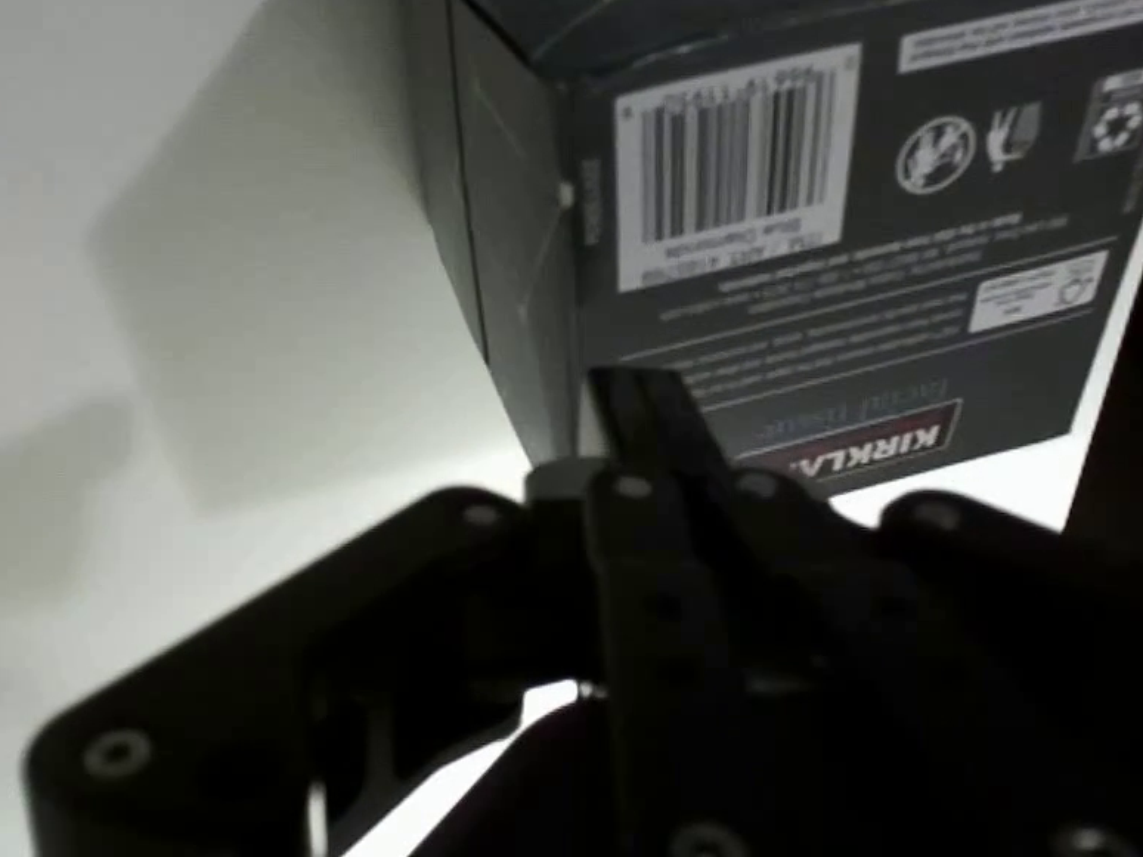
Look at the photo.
[request] How wide do my fingers need to spread to hold the barcode label at (739, 135)? I need it in m. Digits only.
[reply] 0.041
[request] Please report the distance between the lens and the small kirkland label at (962, 42). I need it in m. Digits only.
[reply] 0.174
[request] what is distance between the barcode label at (739, 135) and the Kirkland box at (805, 46)
I need it in m. Digits only.
[reply] 0.017
[request] Estimate the camera's range to the Kirkland box. I need it in m. Digits only.
[reply] 0.170
[request] From the camera, how far is the barcode label at (739, 135)? I need it in m. Digits only.
[reply] 0.176
